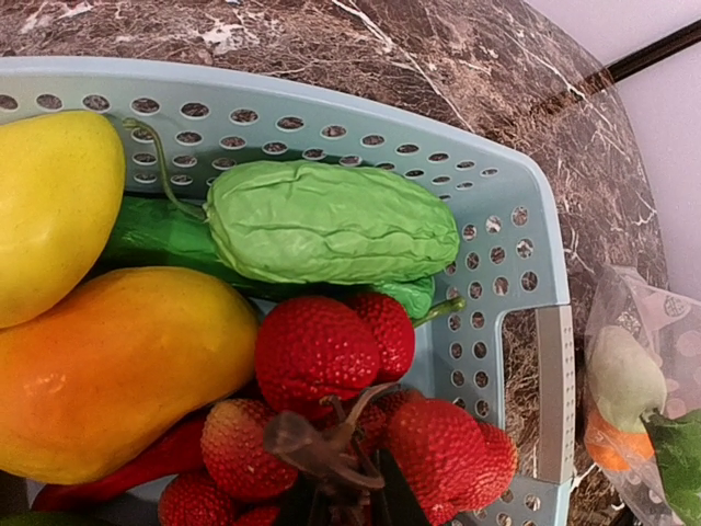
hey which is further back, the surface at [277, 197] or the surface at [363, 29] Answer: I'd go with the surface at [363, 29].
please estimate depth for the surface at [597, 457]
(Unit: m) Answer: Close to 0.233 metres.
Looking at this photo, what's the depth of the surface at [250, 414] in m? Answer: That's 0.108 metres.
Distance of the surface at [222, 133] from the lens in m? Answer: About 0.108 metres from the camera.
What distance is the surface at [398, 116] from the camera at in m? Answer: 0.112 metres.
